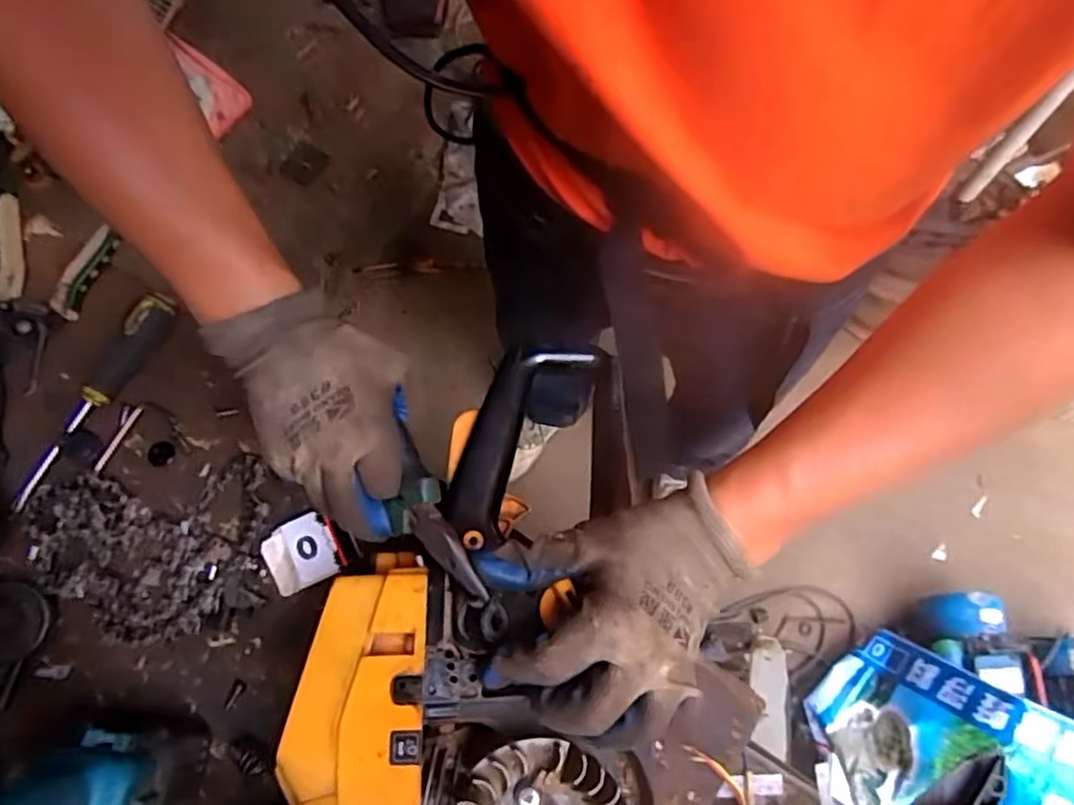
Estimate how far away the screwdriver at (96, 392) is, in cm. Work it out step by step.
Edge pixels: (163, 297), (19, 512)
Physical span across the line of sight ≈ 19.0 cm
Apparent span = √((163 - 19)² + (512 - 297)²) = 259 px
Focal length ≈ 700 px
Distance from the camera = focal length × physical span / apparent span = 700 × 19.0 / 259 = 51.4 cm
